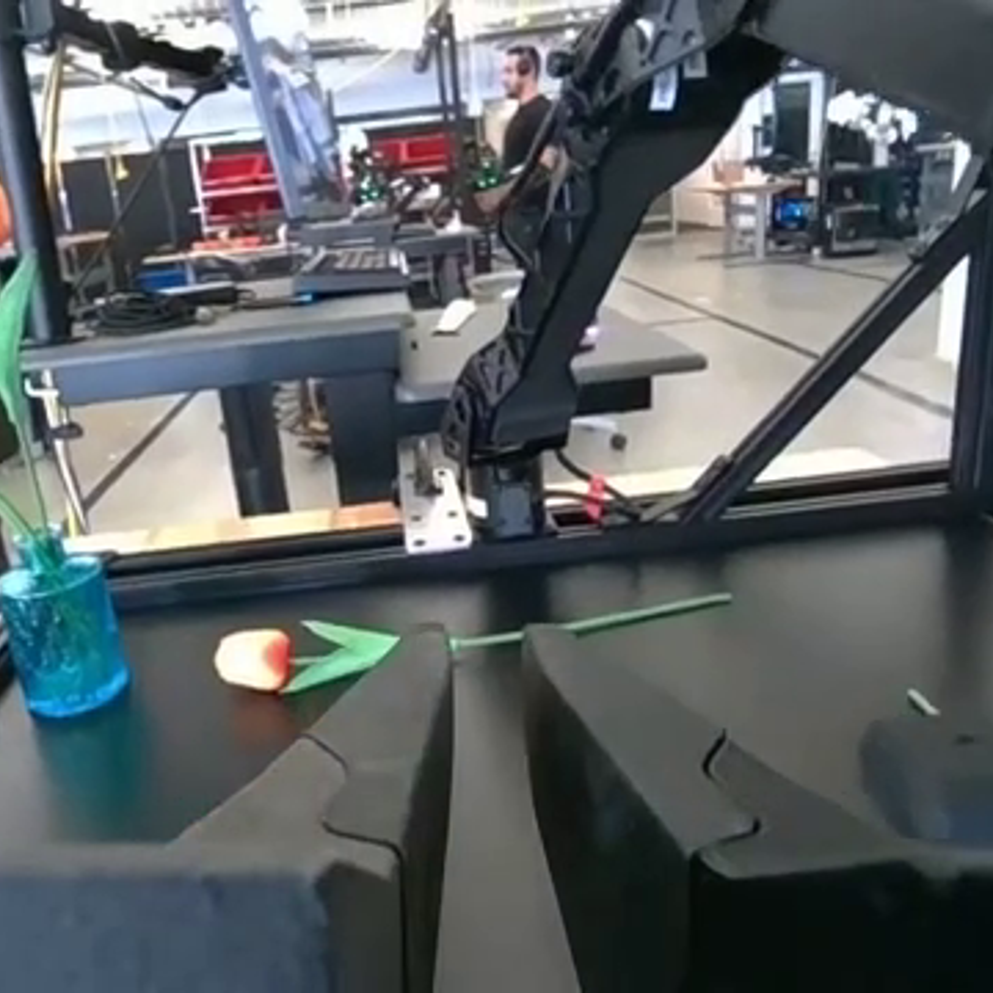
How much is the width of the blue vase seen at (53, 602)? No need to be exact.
6 centimeters, roughly.

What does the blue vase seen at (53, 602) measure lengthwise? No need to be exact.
Estimated 11 centimeters.

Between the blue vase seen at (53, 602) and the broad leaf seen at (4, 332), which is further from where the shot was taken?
It's the blue vase.

